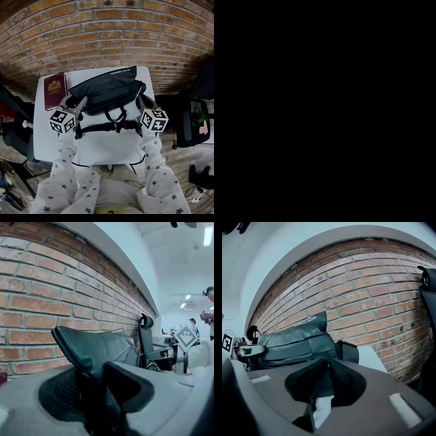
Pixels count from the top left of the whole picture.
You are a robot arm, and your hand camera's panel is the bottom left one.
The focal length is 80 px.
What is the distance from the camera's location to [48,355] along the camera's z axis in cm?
25.2

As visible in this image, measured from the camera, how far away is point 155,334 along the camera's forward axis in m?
2.33

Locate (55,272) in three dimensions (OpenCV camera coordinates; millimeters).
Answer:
(-200, -227, 229)

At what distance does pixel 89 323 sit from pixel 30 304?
0.28m

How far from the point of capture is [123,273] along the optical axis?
62.4 cm

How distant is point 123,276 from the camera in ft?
2.05

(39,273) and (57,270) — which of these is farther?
(57,270)

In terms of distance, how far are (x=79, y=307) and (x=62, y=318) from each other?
9.8cm

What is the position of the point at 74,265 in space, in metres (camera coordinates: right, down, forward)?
(-0.145, -0.297, 0.283)

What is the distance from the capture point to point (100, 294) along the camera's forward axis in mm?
438

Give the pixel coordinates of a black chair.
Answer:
[144,330]

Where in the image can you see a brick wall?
(7, 297)

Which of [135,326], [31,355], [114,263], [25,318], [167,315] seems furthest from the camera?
[167,315]

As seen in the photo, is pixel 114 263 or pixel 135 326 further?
pixel 135 326

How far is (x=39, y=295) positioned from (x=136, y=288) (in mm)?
972

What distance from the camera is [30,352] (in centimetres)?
19.8

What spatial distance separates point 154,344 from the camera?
45.45 inches

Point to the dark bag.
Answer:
(96, 345)

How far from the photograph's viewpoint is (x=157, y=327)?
7.592ft

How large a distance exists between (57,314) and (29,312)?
0.11m
